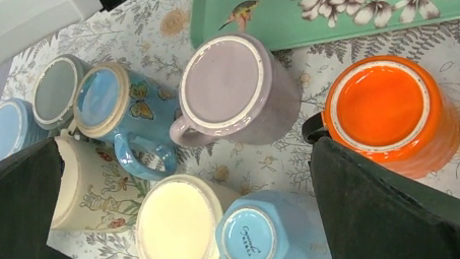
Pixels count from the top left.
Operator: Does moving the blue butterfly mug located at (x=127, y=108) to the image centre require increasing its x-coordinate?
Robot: yes
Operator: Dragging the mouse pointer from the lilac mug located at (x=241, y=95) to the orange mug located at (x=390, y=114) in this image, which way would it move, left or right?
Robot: right
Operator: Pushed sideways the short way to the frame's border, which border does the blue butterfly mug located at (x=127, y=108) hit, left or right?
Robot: left
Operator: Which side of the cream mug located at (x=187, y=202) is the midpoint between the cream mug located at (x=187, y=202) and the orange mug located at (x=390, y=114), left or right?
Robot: right
